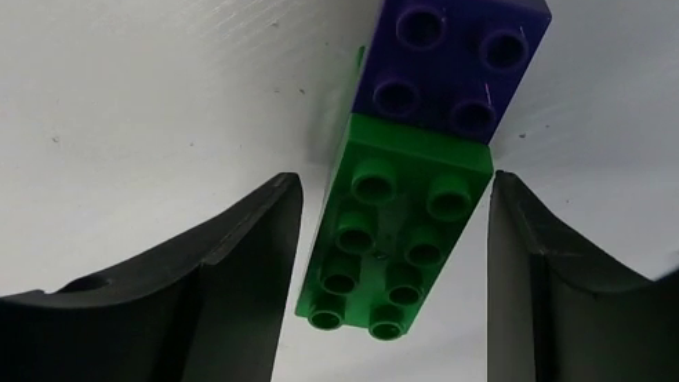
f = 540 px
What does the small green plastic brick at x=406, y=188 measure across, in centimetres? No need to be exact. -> I'd put it at 3cm.
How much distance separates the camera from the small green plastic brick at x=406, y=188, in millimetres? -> Maybe 113mm.
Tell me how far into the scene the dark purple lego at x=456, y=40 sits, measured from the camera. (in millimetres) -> 103mm, roughly.
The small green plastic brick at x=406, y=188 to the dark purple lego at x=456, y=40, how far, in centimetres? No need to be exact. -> It comes to 3cm.
